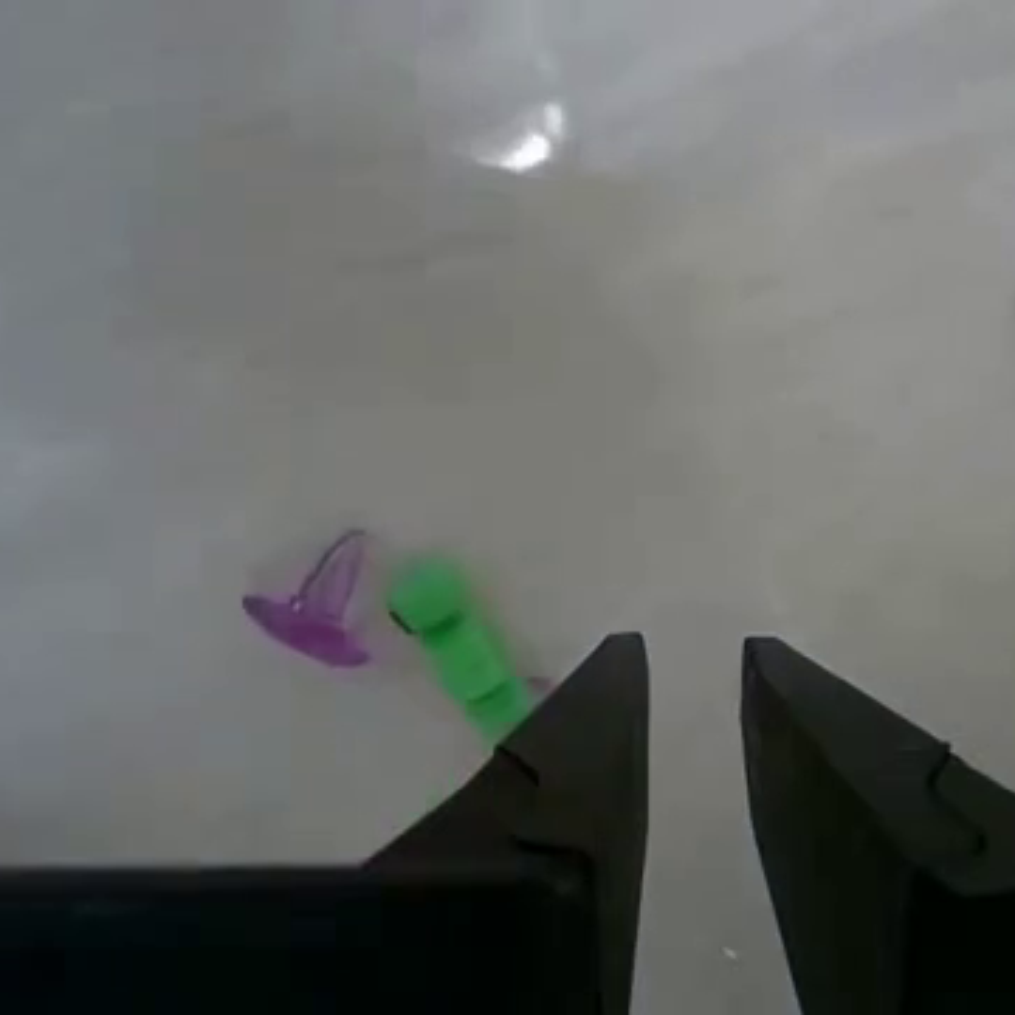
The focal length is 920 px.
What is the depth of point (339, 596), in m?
0.17
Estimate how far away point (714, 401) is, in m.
0.17
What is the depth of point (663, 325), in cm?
16.2
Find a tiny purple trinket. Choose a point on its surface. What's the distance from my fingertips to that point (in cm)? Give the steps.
Where the fingertips would meet: pixel (699, 675), depth ≈ 11.0 cm
Tiny purple trinket: pixel (308, 621), depth ≈ 16.5 cm
Forward = object depth - fingertip depth = 16.5 - 11.0 = 5.5 cm
Right of the fingertips ≈ -6.5 cm
Down from the fingertips ≈ 0.0 cm
Straight-line distance = sqrt(forward^2 + right^2 + down^2) = sqrt(5.5^2 + (-6.5)^2 + 0.0^2) = 8.5 cm
